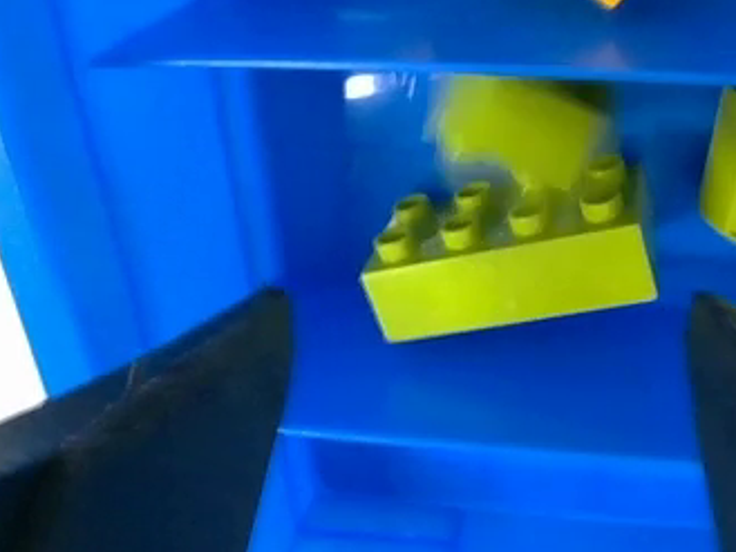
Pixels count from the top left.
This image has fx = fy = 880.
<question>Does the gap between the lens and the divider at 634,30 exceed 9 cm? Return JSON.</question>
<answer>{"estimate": true}</answer>
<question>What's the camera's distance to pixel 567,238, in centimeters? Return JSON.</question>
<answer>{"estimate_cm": 18.2}</answer>
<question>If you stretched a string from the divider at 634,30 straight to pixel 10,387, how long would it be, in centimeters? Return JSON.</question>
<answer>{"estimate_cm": 23.8}</answer>
